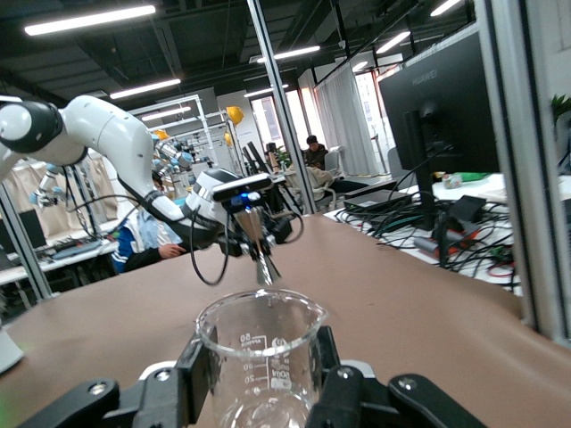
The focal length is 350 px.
Query: I need to know: is pixel (317, 215) over 400 cm from the camera?
(A) Yes
(B) No
Result: B
Query: Is pixel (217, 209) nearer than 100 cm to the camera or not?
(A) Yes
(B) No
Result: A
Query: How far does pixel (91, 115) sit from pixel (75, 257)?
(A) 103.5 cm
(B) 212.1 cm
(C) 890.8 cm
(D) 434.7 cm
Result: B
Query: Depth estimate for pixel (75, 257), please.
(A) 42.2 cm
(B) 75.7 cm
(C) 243.8 cm
(D) 135.9 cm
Result: C
Query: Figure out whether pixel (393, 126) or pixel (350, 318) is nearer the camera.
(A) pixel (393, 126)
(B) pixel (350, 318)
Result: B
Query: For this image, determine the depth of pixel (219, 236).
(A) 47.9 cm
(B) 68.9 cm
Result: B
